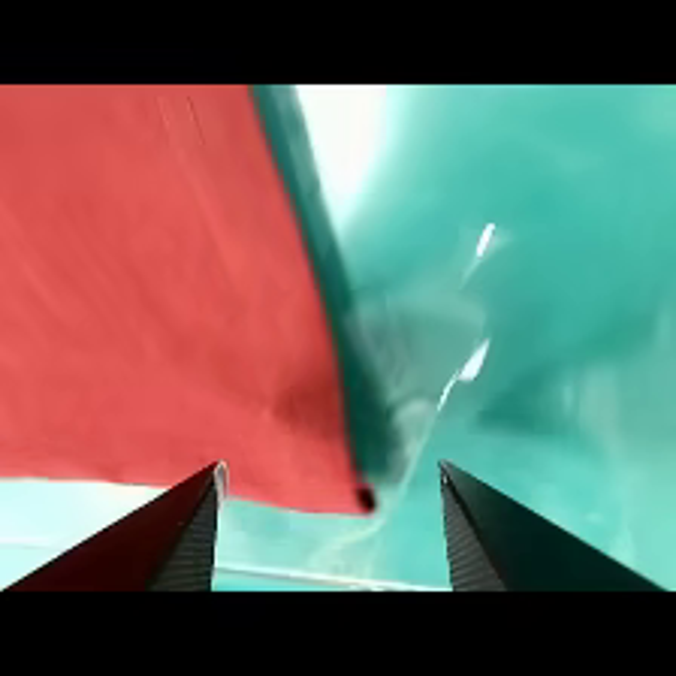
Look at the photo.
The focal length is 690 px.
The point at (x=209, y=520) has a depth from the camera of 6.1 in.
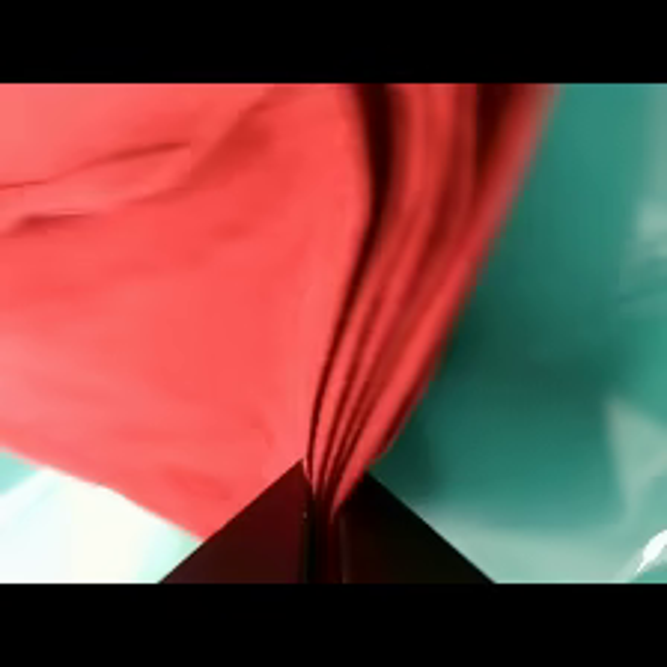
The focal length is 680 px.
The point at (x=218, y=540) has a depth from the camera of 4.7 in.
